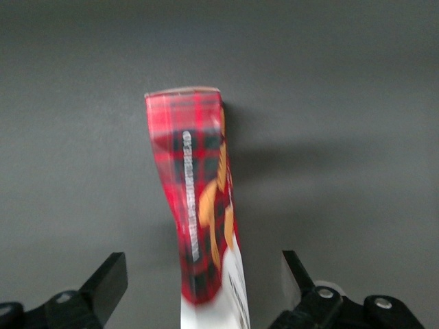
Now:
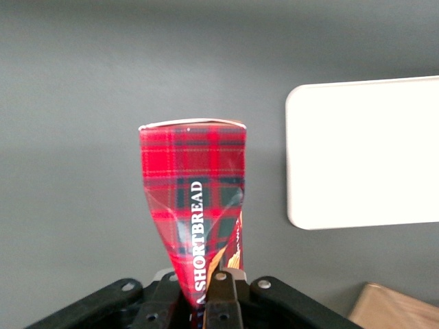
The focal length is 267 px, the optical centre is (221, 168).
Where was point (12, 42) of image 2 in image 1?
out of view
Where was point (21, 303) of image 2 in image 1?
out of view
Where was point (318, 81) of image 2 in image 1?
out of view
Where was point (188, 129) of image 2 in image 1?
moved
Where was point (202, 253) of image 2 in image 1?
moved
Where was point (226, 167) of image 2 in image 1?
moved
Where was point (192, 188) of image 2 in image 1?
moved
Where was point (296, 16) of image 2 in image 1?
out of view
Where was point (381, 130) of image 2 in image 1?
out of view
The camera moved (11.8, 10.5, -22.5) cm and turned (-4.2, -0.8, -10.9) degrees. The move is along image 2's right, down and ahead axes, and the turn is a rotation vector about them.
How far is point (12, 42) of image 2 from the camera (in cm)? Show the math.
Same point in image 1: out of view, so can't triangulate
Estimated depth ≈ 46.3 cm
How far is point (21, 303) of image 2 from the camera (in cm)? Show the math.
Same point in image 1: out of view, so can't triangulate
Estimated depth ≈ 57.4 cm
